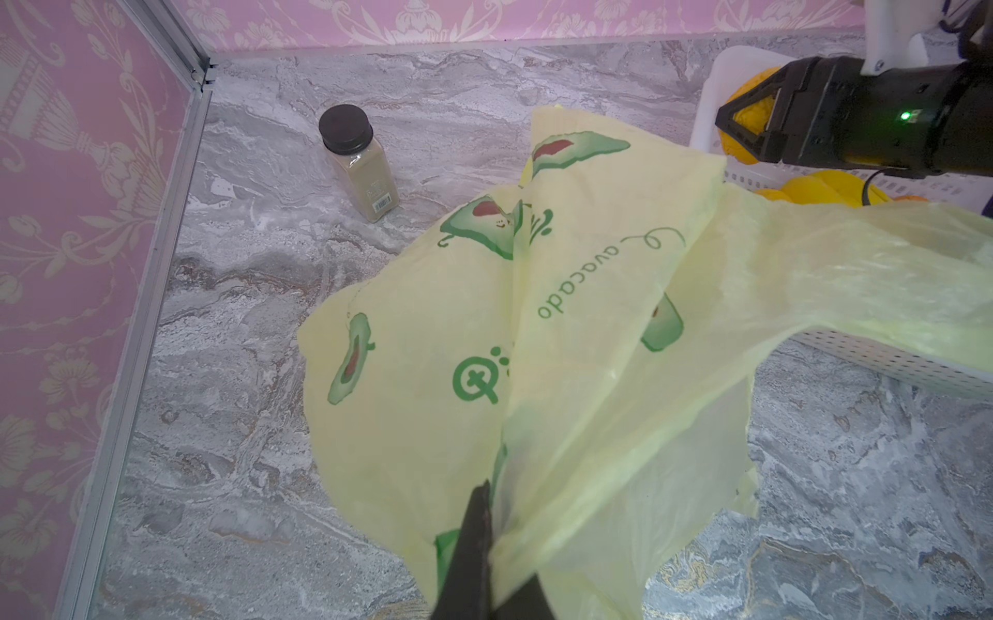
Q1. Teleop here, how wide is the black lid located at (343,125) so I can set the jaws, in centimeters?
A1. 4.1cm

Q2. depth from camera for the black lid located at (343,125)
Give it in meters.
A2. 0.300m

